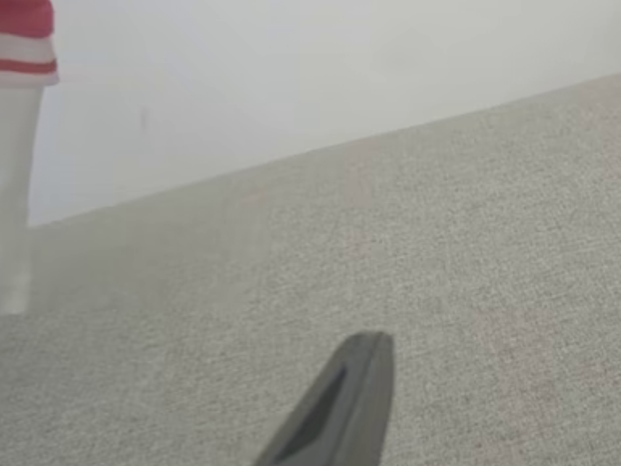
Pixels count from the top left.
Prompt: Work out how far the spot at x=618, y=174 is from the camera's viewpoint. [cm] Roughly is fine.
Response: Estimated at 32 cm.

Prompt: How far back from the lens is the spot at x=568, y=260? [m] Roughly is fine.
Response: Depth: 0.28 m.

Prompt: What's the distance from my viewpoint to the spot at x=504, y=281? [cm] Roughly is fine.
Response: The camera is 28 cm from the spot at x=504, y=281.

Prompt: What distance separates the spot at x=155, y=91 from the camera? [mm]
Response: Estimated at 640 mm.

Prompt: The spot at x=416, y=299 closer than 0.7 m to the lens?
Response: Yes.

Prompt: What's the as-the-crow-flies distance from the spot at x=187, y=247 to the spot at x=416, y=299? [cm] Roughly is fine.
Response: 14 cm

